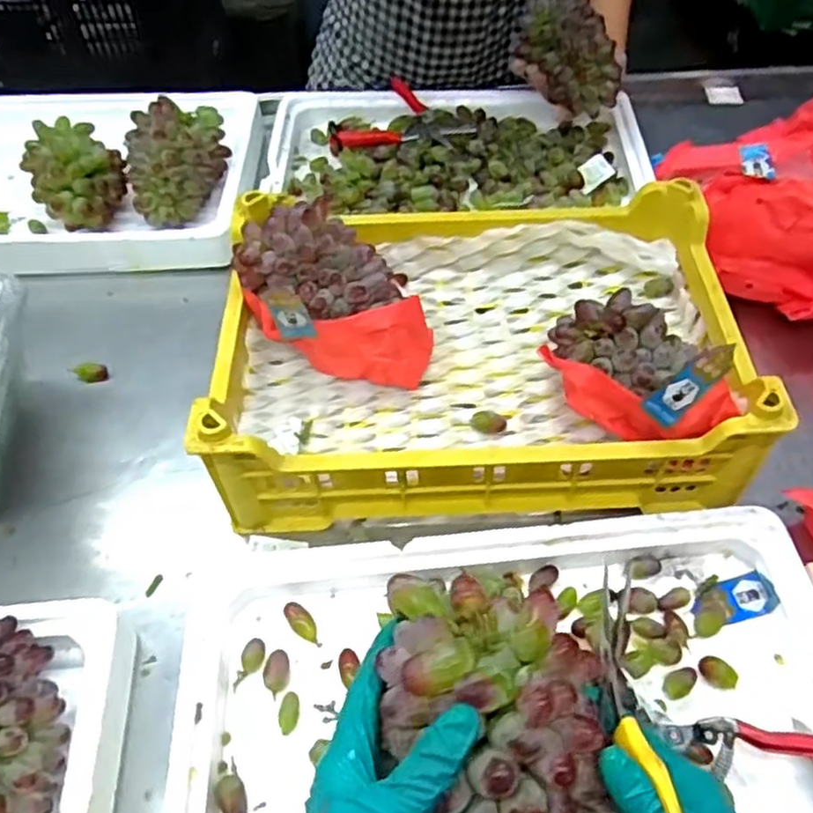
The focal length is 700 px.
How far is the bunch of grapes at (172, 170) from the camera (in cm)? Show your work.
Edges: (164, 96), (164, 229)
Physical size ≈ 15.7 cm
Size in the image = 229 − 96 = 133 px
Depth = focal length × physical size / size in the image = 700 × 15.7 / 133 = 82.6 cm
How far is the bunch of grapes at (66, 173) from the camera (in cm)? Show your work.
Edges: (68, 118), (68, 231)
Physical size ≈ 13.2 cm
Size in the image = 231 − 118 = 113 px
Depth = focal length × physical size / size in the image = 700 × 13.2 / 113 = 81.8 cm
